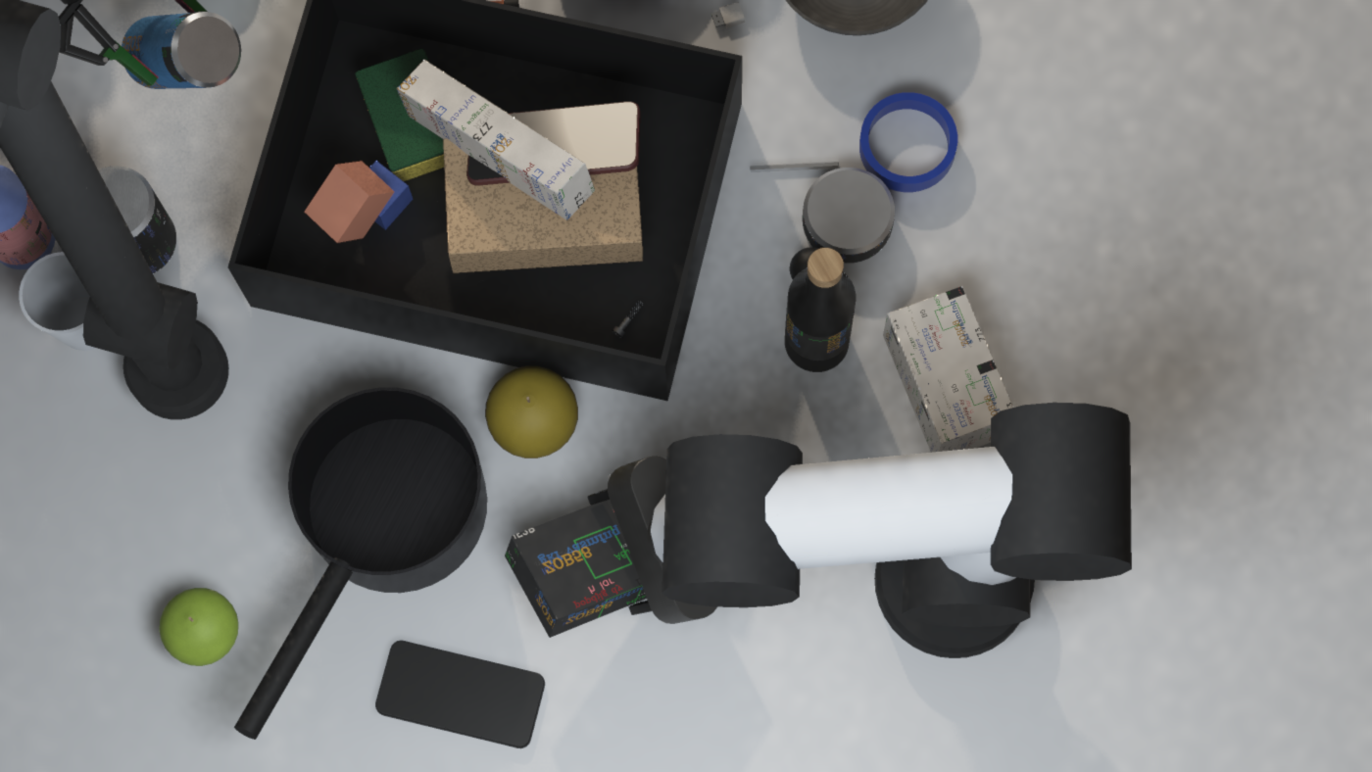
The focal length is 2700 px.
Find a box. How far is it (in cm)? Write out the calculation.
Position in the image: (947, 370)
Opposite edges: (905, 391), (992, 356)
Span in the image = √((992 - 905)² + (391 - 356)²) = 94 px
Actual span ≈ 8.4 cm
Depth = focal length × actual span / span in the image = 2700 × 8.4 / 94 = 241.3 cm
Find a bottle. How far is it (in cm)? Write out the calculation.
Position in the image: (819, 313)
Opposite edges: (787, 306), (852, 313)
Span in the image = √((852 - 787)² + (313 - 306)²) = 65 px
Actual span ≈ 5.7 cm
Depth = focal length × actual span / span in the image = 2700 × 5.7 / 65 = 236.8 cm
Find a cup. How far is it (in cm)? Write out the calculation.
Position in the image: (55, 300)
Opposite edges: (32, 264), (84, 350)
Span in the image = √((84 - 32)² + (350 - 264)²) = 100 px
Actual span ≈ 9.2 cm
Depth = focal length × actual span / span in the image = 2700 × 9.2 / 100 = 248.4 cm
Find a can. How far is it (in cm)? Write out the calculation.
Position in the image: (184, 49)
Opposite edges: (180, 14), (182, 88)
Span in the image = √((182 - 180)² + (88 - 14)²) = 74 px
Actual span ≈ 6.4 cm
Depth = focal length × actual span / span in the image = 2700 × 6.4 / 74 = 233.5 cm
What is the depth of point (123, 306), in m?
2.225
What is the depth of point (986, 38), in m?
2.574
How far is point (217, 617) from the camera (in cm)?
237.8
